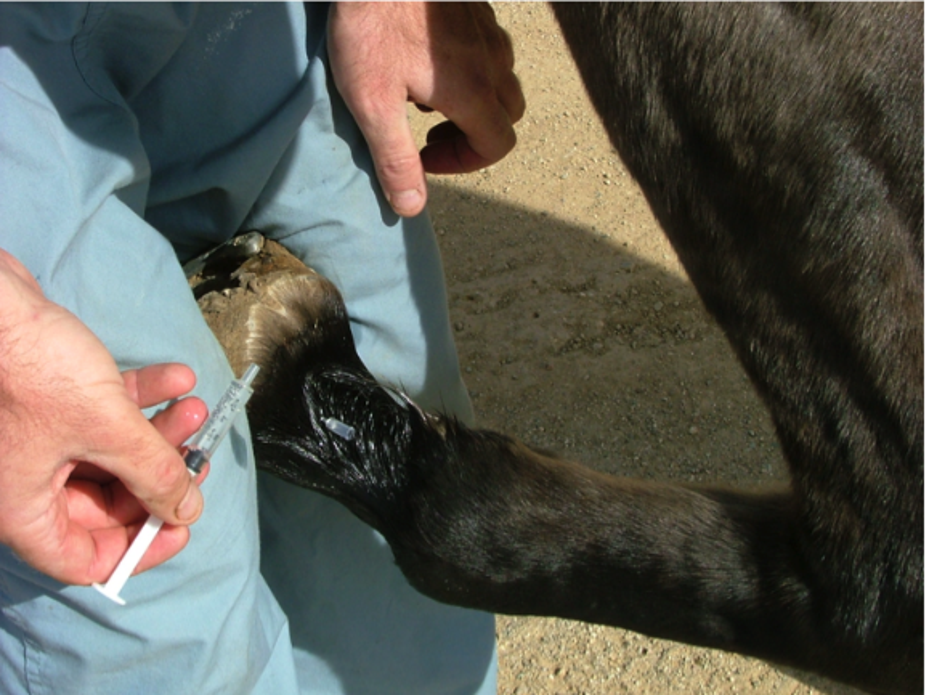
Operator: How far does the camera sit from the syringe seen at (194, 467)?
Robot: roughly 693 millimetres
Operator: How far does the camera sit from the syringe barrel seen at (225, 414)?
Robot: roughly 724 millimetres
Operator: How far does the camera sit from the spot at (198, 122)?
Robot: roughly 769 millimetres
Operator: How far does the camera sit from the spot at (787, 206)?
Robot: roughly 683 millimetres
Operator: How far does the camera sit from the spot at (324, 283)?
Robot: roughly 844 millimetres
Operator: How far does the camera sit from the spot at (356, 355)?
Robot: roughly 872 millimetres
